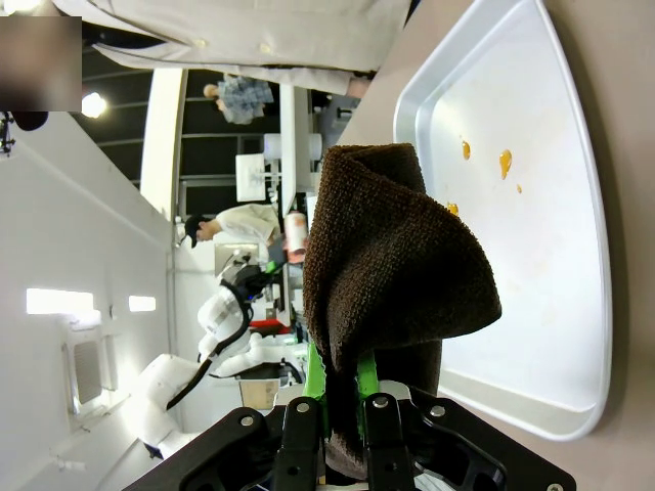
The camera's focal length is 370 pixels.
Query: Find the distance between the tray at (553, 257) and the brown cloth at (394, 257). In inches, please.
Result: 7.8
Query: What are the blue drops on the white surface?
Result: The drops are orange, not blue.
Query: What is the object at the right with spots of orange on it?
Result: It is a white tray.
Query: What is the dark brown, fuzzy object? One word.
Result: Cloth
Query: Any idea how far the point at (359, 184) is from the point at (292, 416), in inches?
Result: 2.8
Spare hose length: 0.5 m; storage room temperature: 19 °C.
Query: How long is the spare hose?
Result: The spare hose is 0.5 m long.
